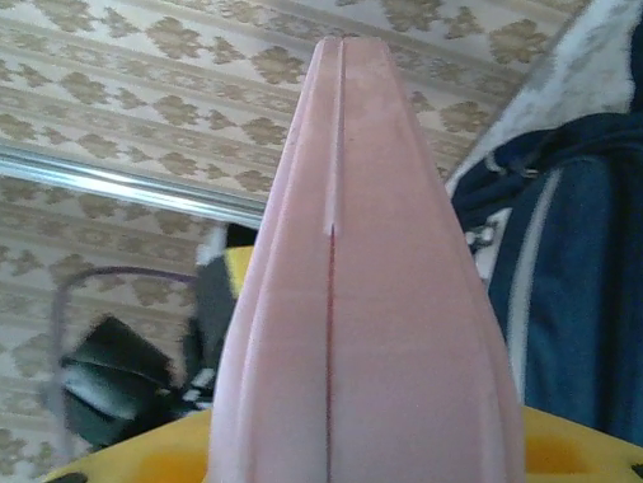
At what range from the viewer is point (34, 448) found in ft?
2.421

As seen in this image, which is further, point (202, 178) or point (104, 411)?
point (202, 178)

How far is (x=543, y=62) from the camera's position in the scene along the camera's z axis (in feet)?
1.799

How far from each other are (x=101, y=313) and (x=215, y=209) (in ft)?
0.868

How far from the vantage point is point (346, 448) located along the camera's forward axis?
5.4 centimetres

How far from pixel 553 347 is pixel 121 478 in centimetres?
29.7

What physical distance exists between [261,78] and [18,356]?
56.0cm

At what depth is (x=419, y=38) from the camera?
1.939 feet

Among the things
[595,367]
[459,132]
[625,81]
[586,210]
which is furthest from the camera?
[459,132]

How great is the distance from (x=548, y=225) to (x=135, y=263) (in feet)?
2.394

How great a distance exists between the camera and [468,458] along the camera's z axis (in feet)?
0.172

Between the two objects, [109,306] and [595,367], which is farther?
[109,306]

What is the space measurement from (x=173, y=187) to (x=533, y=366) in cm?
76.3

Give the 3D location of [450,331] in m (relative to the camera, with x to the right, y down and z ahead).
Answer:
(0.016, 0.011, 0.061)

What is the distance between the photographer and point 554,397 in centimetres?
29.9

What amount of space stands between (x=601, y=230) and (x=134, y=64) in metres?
0.631

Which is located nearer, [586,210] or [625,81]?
[586,210]

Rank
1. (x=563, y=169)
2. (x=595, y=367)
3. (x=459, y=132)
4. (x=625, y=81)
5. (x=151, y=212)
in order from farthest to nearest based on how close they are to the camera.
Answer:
(x=151, y=212)
(x=459, y=132)
(x=625, y=81)
(x=563, y=169)
(x=595, y=367)

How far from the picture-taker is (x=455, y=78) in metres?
0.636

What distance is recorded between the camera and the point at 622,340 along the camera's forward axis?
263 mm

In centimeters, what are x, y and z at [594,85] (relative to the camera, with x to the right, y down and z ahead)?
(25.6, -14.6, 44.5)

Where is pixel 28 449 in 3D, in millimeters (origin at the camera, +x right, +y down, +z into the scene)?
(-417, 295, 735)

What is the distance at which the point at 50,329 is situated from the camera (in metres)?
0.810
